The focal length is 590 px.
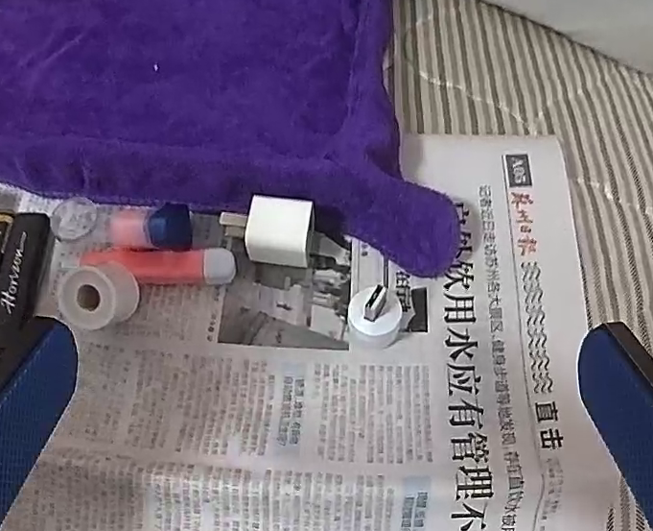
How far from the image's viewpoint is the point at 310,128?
0.32 metres

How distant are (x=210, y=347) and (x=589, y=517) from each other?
0.19m

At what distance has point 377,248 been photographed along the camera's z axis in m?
0.29

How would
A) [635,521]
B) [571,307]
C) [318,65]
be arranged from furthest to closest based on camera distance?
[318,65]
[571,307]
[635,521]

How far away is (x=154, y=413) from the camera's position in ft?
0.83

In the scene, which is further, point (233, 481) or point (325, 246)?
point (325, 246)

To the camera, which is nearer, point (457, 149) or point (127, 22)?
point (457, 149)

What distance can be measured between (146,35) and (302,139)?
141mm

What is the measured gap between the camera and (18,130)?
322mm

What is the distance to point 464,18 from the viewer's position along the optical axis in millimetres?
368

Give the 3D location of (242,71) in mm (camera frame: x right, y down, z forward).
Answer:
(-52, -116, 340)

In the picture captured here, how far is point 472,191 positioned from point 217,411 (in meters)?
0.17

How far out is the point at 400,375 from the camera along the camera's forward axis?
26.2 centimetres

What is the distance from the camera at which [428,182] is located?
0.998 feet

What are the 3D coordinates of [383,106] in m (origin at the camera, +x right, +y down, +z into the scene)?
(0.029, -0.080, 0.289)

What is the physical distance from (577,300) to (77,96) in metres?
0.31

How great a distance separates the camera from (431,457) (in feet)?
0.77

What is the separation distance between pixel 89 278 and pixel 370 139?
5.69 inches

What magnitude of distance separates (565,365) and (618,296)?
5.0 centimetres

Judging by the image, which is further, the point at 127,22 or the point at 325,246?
the point at 127,22

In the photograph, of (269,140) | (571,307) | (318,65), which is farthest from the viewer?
(318,65)

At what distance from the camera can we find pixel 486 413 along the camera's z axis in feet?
0.82

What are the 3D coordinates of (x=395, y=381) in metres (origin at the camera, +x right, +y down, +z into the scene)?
(0.030, 0.053, 0.260)
